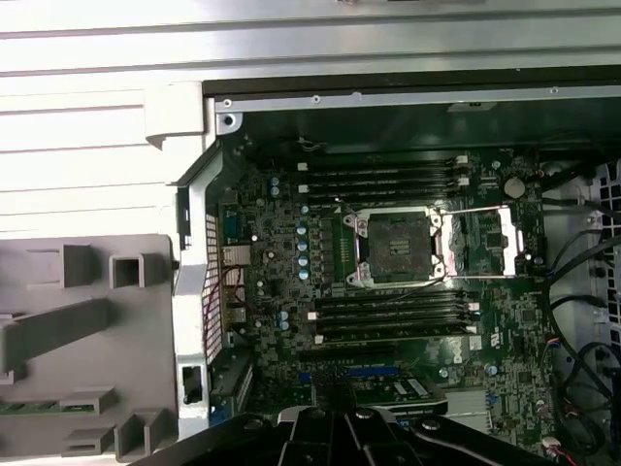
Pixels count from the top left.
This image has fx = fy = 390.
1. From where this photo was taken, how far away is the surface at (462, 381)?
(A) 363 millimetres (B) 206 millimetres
A
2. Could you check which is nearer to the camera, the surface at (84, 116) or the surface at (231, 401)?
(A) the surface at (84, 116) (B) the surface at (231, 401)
B
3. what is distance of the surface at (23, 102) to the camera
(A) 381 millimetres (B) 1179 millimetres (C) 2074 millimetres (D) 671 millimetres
A
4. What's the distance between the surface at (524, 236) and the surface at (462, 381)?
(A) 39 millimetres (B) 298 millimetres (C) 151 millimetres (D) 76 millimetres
C
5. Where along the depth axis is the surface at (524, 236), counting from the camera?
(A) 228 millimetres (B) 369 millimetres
B
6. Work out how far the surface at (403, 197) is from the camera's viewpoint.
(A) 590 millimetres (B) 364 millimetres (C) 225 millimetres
B
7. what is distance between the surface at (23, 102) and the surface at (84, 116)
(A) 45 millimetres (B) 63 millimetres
B
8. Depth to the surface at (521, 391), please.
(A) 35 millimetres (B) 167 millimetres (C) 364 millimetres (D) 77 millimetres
C
